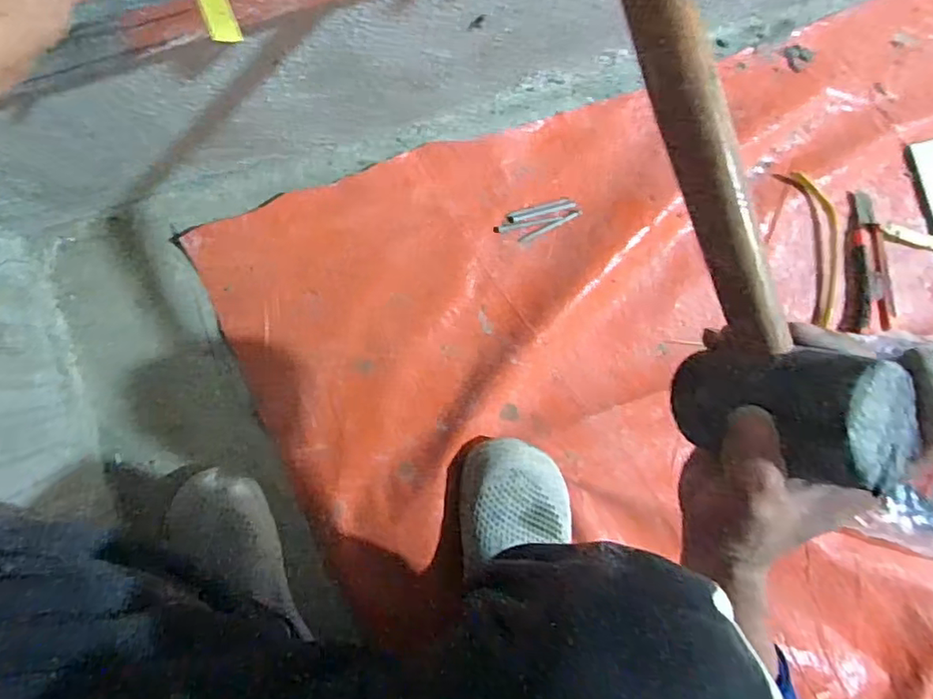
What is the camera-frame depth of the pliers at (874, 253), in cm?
65.0
